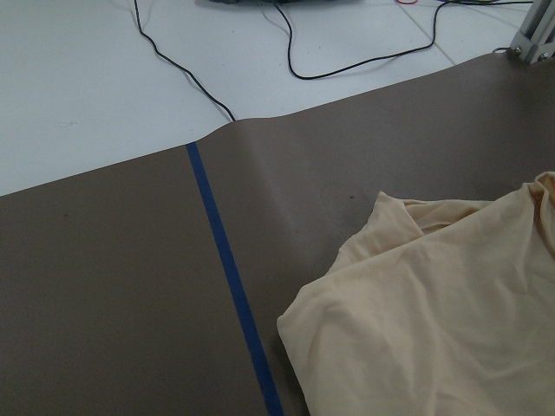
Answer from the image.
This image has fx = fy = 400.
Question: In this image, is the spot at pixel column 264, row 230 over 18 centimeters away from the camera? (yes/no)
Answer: yes

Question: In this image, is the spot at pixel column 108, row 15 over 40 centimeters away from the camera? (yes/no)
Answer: yes

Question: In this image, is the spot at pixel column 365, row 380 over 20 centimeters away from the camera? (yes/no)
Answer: yes

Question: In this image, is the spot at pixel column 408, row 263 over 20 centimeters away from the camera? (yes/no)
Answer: yes

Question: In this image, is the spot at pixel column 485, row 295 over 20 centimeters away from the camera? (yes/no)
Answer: yes

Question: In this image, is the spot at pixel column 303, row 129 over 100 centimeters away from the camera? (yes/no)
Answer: no

